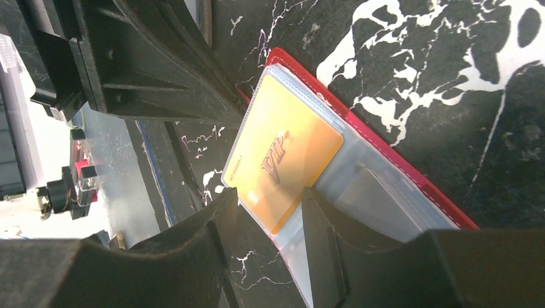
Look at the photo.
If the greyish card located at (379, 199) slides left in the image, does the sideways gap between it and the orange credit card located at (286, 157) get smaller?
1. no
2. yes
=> 2
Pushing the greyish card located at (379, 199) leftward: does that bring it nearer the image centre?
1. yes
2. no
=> 1
